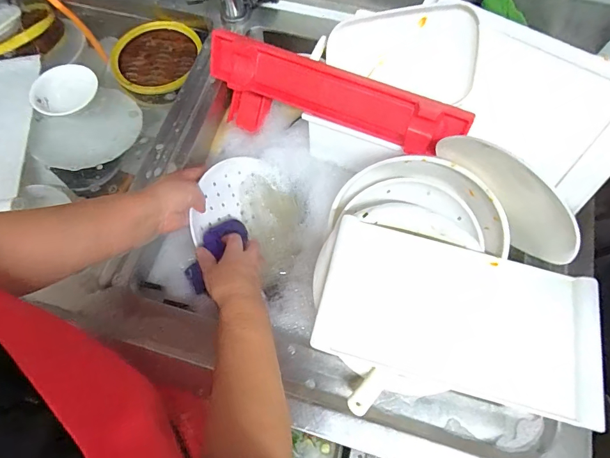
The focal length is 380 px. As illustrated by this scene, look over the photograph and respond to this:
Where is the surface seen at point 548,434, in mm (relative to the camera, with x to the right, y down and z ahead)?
(276, 232, 432)

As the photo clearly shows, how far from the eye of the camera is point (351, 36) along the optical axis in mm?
576

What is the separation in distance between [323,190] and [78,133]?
426 mm

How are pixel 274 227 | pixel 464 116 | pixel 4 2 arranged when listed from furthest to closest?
pixel 4 2 > pixel 274 227 > pixel 464 116

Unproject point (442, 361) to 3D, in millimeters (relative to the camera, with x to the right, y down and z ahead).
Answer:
(169, 163, 471)

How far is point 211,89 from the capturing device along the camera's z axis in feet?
2.057

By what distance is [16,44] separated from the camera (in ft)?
2.361

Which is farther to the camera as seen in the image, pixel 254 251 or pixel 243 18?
pixel 243 18

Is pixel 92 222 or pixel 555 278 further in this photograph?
pixel 555 278

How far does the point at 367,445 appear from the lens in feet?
1.398

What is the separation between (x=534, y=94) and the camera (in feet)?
1.573

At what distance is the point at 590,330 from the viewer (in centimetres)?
46.4

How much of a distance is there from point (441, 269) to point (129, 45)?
2.237 ft

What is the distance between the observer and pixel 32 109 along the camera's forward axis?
0.647 meters

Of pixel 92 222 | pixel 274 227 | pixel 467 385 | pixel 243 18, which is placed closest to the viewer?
pixel 92 222

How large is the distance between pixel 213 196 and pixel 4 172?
0.347 meters

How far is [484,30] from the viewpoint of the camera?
1.584ft

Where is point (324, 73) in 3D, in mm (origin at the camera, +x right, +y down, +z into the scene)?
(28, -224, 548)

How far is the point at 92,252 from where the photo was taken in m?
0.415

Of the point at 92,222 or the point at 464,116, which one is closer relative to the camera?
the point at 92,222

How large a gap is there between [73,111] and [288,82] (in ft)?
1.241

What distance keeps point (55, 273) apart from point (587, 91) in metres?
0.633

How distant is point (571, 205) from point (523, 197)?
0.094 meters
